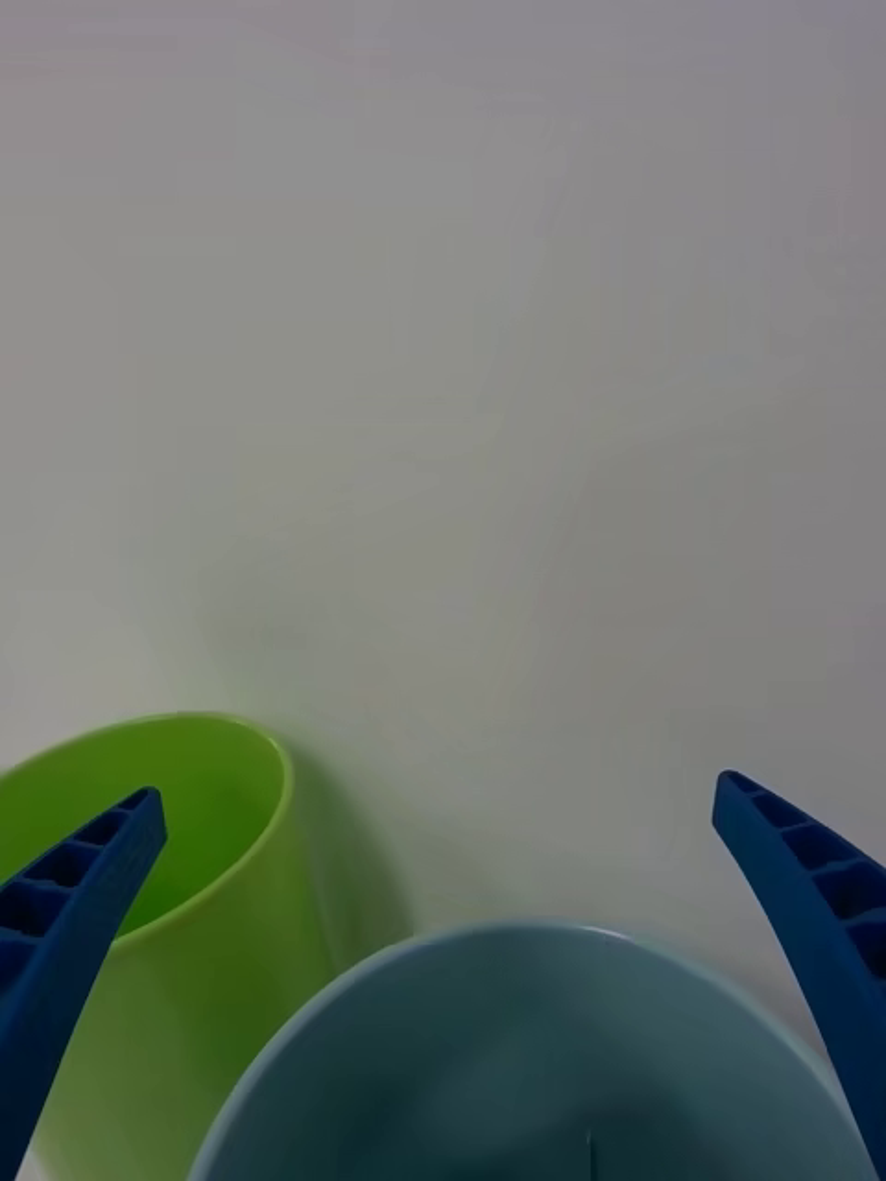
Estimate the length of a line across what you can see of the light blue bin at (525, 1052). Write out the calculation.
True span ≈ 14.8 cm
Edges: (263, 1052), (811, 1052)
Apparent span = 811 − 263 = 548 px
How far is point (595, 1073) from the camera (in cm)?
24.3
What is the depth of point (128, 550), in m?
0.391
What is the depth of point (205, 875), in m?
0.409
